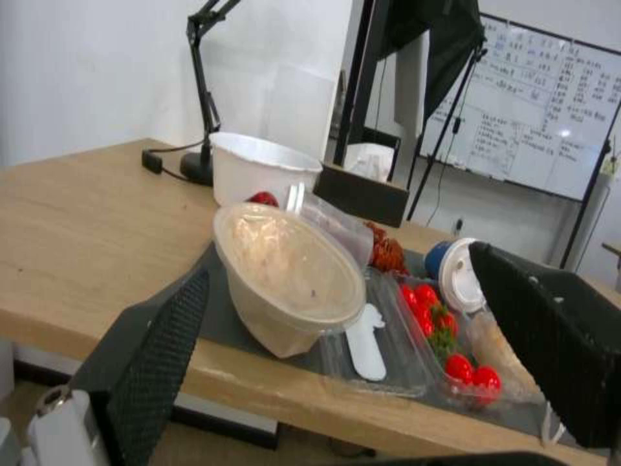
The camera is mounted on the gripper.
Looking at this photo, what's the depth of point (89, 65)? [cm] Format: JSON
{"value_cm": 80.1}
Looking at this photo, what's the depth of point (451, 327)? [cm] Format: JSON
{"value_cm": 36.8}
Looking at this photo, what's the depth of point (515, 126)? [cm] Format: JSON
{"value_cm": 244.6}
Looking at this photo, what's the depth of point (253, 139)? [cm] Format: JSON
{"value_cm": 67.6}
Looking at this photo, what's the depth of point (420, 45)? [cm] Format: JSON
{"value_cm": 119.3}
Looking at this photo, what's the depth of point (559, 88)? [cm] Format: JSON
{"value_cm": 237.6}
